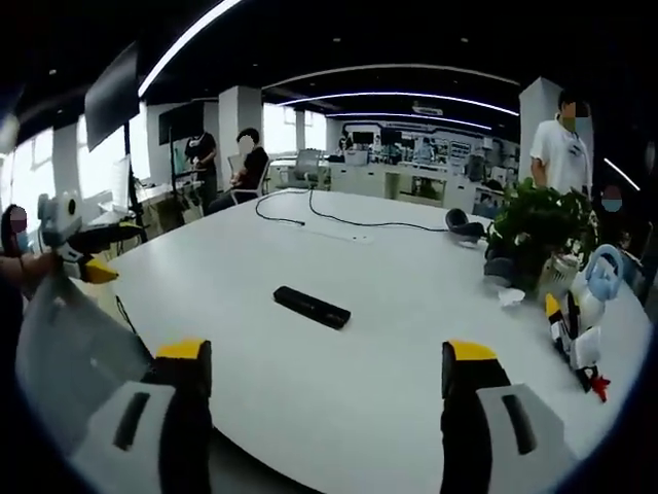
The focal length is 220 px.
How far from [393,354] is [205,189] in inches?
107.71

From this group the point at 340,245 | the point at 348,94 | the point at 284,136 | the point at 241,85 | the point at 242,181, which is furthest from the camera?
the point at 284,136

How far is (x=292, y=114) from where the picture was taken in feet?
18.167

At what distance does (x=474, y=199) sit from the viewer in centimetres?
212.9

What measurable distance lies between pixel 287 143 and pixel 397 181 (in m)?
3.874

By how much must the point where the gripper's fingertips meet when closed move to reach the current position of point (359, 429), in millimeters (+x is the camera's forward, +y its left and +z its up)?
(56, -26, -155)

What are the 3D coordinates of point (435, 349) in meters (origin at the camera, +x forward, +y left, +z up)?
(0.284, -0.169, -0.160)

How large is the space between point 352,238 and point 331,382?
1.522 ft

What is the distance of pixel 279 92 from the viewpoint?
14.260 ft

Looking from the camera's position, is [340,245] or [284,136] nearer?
[340,245]

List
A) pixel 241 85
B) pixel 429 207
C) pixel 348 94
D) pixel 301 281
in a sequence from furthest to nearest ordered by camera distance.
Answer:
pixel 348 94 > pixel 241 85 > pixel 429 207 > pixel 301 281

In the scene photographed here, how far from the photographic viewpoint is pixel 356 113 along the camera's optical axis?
569.3 cm

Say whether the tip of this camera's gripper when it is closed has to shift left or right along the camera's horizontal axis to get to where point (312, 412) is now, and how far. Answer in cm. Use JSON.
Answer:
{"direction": "left", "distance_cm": 3.0}

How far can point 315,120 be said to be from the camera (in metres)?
6.036

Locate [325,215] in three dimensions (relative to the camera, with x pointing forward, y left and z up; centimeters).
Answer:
(85.1, 0.8, 12.5)

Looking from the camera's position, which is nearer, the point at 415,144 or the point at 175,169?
the point at 175,169

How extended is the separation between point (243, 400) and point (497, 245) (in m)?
0.652

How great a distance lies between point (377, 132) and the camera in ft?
16.830

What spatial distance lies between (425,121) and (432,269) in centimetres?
646.7

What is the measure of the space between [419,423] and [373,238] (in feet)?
1.778

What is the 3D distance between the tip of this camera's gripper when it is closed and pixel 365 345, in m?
0.206

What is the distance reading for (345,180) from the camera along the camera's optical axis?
2.890 metres

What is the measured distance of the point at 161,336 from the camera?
285mm

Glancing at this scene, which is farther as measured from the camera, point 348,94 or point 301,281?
point 348,94

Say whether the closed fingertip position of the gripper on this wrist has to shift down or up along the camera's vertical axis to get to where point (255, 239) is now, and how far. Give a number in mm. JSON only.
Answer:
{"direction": "up", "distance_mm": 81}

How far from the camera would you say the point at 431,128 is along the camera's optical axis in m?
5.145

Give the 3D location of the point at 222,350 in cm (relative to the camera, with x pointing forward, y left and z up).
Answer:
(28.3, 16.4, -16.1)
